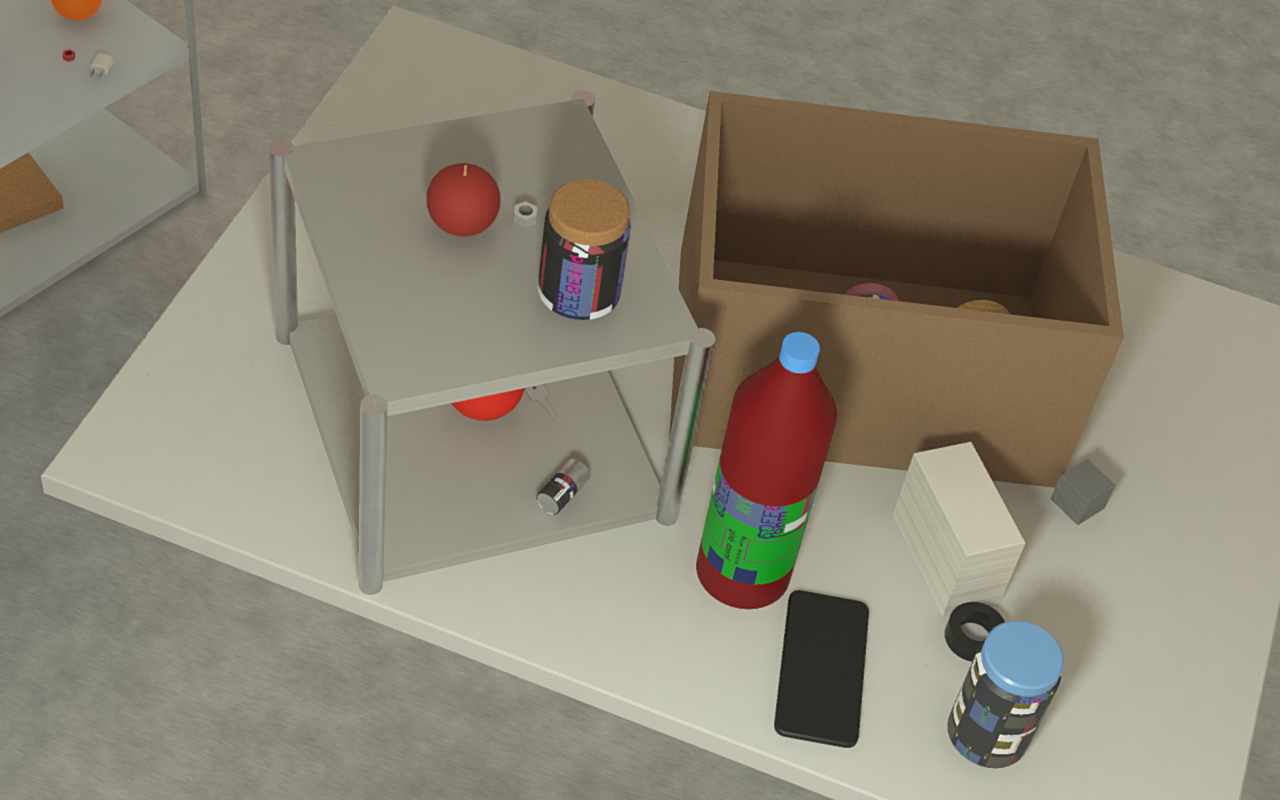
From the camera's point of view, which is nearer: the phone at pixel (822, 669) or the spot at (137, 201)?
The phone at pixel (822, 669)
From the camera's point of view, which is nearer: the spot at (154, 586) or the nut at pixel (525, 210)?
The nut at pixel (525, 210)
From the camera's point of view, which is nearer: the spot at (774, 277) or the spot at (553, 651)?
The spot at (553, 651)
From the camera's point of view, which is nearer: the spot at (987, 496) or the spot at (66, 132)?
The spot at (987, 496)
